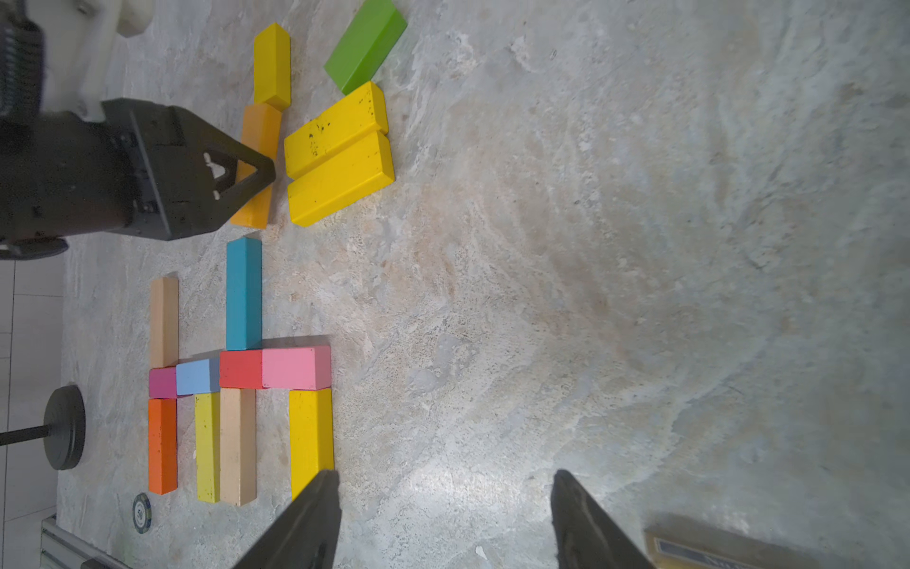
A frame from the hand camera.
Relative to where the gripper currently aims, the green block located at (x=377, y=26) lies 4 cm to the left and 15 cm up.
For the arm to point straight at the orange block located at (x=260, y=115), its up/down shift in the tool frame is 10 cm up.
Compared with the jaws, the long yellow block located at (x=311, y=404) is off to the left.
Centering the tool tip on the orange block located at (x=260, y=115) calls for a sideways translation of 15 cm to the left.
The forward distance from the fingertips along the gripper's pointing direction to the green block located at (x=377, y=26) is 20 cm.
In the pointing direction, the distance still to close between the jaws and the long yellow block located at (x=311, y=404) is 11 cm.
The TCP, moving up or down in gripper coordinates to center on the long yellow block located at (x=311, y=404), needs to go 7 cm down.
